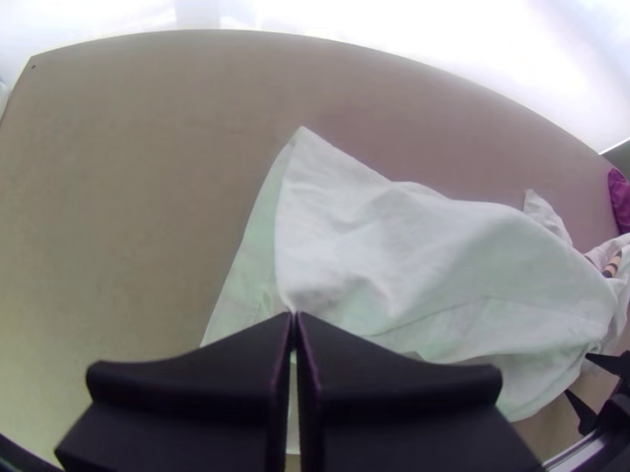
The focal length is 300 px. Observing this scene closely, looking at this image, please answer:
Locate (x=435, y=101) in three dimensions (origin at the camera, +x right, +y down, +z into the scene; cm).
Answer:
(14.2, -15.5, 30.7)

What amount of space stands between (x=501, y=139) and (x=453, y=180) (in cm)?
12.6

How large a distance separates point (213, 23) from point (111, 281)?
372 millimetres

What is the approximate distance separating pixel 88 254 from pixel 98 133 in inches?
4.61

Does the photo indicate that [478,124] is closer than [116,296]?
No

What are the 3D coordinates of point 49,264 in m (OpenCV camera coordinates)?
(-0.230, 0.024, 0.186)

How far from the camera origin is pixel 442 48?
0.451m

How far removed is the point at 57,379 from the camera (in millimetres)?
166

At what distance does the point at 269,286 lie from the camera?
224mm

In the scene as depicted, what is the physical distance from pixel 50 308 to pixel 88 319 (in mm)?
45

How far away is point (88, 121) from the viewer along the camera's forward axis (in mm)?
219

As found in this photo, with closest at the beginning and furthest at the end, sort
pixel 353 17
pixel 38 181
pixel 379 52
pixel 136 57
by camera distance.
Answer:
pixel 38 181 < pixel 136 57 < pixel 379 52 < pixel 353 17

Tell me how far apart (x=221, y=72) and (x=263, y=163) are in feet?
0.370

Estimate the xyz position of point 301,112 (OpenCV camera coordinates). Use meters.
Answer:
(-0.011, -0.115, 0.265)

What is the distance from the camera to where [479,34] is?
0.432 metres

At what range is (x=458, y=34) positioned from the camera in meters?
0.438

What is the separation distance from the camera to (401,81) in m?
0.302

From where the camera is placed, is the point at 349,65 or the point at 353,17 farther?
the point at 353,17

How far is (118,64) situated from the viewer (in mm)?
237

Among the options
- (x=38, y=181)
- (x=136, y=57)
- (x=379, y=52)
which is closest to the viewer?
(x=38, y=181)

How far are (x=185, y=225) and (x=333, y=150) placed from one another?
13.7 cm

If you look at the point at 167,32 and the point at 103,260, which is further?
the point at 167,32

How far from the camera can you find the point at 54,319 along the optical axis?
17.8cm
